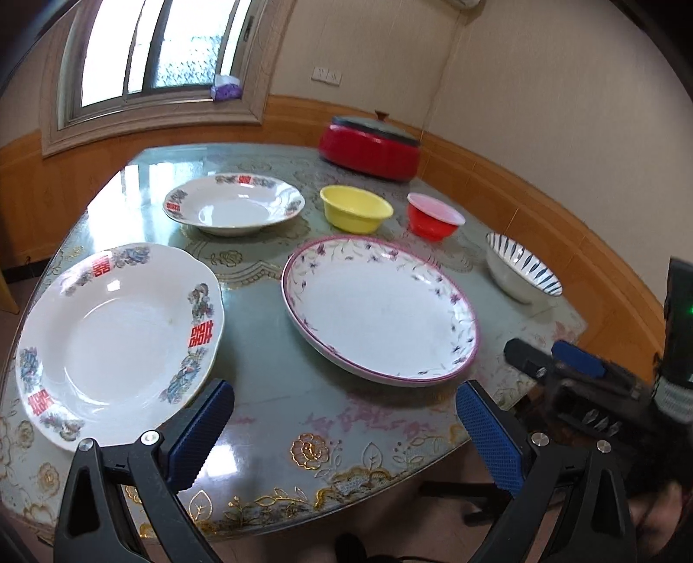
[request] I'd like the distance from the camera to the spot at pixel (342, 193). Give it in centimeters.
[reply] 42.6
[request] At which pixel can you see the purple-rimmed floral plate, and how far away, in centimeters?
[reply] (381, 312), 27.1 cm
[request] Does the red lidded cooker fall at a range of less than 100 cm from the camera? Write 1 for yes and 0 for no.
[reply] 1
